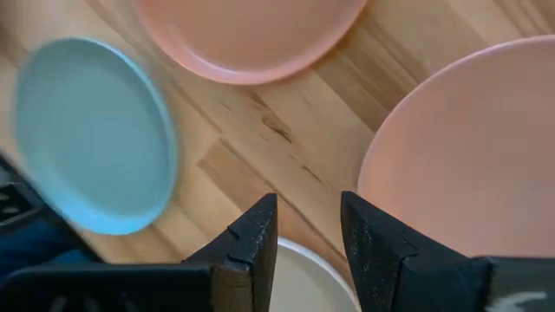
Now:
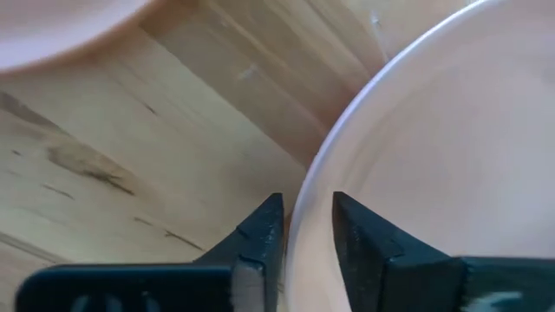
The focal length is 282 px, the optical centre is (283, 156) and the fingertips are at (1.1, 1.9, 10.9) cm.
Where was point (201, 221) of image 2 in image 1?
[320, 162]
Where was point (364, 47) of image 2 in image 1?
[421, 76]
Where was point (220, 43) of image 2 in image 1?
[343, 73]
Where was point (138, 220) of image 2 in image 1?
[291, 157]
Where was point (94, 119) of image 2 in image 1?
[283, 105]
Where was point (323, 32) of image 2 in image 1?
[397, 68]
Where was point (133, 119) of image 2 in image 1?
[300, 106]
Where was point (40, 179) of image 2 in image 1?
[257, 130]
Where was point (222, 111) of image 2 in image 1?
[340, 105]
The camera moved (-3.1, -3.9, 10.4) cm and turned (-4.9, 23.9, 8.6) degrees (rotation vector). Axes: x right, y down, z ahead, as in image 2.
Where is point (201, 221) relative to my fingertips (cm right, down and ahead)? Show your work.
Same point in image 1: (320, 162)
Lens distortion: small
Without the rotation = (320, 162) rotated by (4.9, -23.9, -8.6) degrees = (199, 141)
Parallax in y = 141 - 221 = -80 px
Pixels from centre = 141 - 156 = -15 px
Depth = (focal length * move down - pixels from centre * move ahead) / parallax = (282 * (-3.9) - (-15) * 10.4) / (-80) = (-1099.8 - (-156)) / (-80) = -943.8 / (-80) = 11.8 cm
Right of the camera = (x - centre x) * depth / focal length = (201 - 283) * 11.8 / 282 = -3.4 cm
Down from the camera = (y - centre y) * depth / focal length = (221 - 156) * 11.8 / 282 = 2.7 cm
Offset = (right, down, depth) - fingertips = (-3.4, 2.7, 11.8) - (1.1, 1.9, 10.9) = (-4.5, 0.8, 0.9) cm
Between the fingers? maybe
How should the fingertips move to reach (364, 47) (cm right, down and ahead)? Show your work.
Same point in image 1: (421, 76)
Lens distortion: small
Without the rotation = (421, 76) rotated by (4.9, -23.9, -8.6) degrees = (282, 48)
Parallax in x = 282 - 364 = -82 px
Pixels from centre = 282 - 283 = -1 px
Depth = (focal length * move right - pixels from centre * move ahead) / parallax = (282 * (-3.1) - (-1) * 10.4) / (-82) = (-874.2 - (-10.4)) / (-82) = -863.8 / (-82) = 10.5 cm
Right of the camera = (x - centre x) * depth / focal length = (364 - 283) * 10.5 / 282 = 3.0 cm
Down from the camera = (y - centre y) * depth / focal length = (47 - 156) * 10.5 / 282 = -4.1 cm
Offset = (right, down, depth) - fingertips = (3.0, -4.1, 10.5) - (1.1, 1.9, 10.9) = (1.9, -6.0, -0.4) cm
Between the fingers? no
